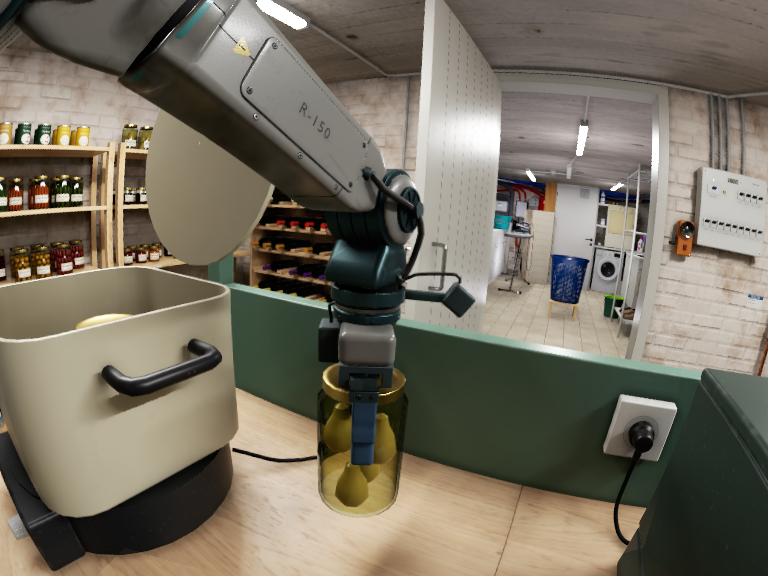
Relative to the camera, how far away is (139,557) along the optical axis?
30.1 cm

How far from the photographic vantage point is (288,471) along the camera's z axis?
0.52 m

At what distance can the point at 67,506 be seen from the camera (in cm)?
24.1

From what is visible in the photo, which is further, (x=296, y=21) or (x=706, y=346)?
(x=706, y=346)

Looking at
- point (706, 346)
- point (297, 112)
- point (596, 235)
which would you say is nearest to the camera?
point (297, 112)

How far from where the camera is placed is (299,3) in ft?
4.06

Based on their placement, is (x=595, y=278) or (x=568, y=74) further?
(x=595, y=278)

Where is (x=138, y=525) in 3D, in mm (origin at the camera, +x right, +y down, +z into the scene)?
(-265, 257, 299)

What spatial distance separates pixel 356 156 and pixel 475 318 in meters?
1.80

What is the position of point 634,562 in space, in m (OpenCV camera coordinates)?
(0.269, 0.295, 0.275)

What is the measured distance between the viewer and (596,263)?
6.90m

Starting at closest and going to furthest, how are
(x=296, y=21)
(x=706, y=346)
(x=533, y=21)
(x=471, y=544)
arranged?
(x=471, y=544) < (x=533, y=21) < (x=296, y=21) < (x=706, y=346)

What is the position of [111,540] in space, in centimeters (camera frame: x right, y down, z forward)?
(-29.9, 27.7, 28.1)

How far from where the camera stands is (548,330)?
4160 mm

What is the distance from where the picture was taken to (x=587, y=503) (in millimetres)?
451

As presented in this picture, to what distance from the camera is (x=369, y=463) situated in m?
0.34

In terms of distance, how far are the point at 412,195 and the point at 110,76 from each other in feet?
7.73

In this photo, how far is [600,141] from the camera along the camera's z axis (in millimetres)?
3013

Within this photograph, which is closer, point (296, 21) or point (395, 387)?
point (395, 387)

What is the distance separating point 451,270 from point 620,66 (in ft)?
4.49

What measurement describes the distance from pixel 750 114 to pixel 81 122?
3.65 m

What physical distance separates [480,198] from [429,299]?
1.49m

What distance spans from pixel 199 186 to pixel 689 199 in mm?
2123
